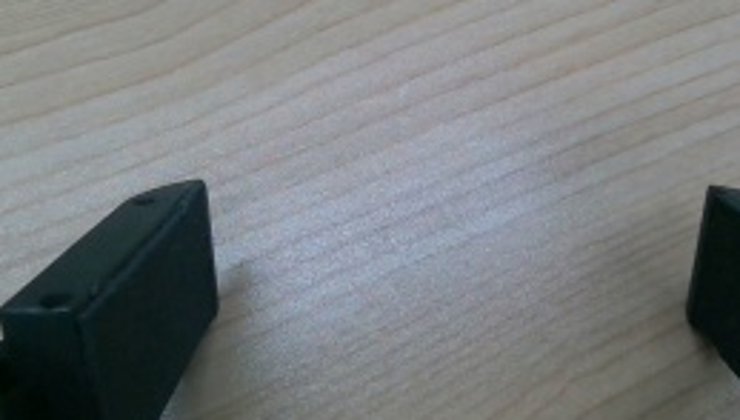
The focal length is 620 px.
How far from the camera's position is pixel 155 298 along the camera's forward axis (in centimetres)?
7.4

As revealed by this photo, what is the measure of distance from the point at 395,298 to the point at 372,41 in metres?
0.055

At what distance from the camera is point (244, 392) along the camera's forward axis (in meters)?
0.100

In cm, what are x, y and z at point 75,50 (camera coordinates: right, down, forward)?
(-6.1, -3.3, 12.9)

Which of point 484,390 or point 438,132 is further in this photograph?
point 438,132

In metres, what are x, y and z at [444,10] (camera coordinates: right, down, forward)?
(0.016, -0.043, 0.132)

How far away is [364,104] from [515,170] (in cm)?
3.2

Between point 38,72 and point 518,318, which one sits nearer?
point 518,318

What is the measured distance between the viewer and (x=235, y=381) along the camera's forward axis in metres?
0.101

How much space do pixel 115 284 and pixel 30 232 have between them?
57 mm

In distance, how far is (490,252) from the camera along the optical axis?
0.357 feet

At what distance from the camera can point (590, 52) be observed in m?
0.127

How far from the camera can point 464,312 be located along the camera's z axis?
0.104 m

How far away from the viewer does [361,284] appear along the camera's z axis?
0.351 feet

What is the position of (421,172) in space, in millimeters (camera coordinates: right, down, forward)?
(10, -7, 116)

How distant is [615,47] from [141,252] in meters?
0.103

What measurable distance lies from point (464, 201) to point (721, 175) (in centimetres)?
4.9

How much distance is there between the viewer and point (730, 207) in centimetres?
8.1

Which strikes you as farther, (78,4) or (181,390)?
(78,4)

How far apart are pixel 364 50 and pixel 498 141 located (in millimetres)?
34

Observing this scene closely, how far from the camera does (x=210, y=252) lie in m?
0.089
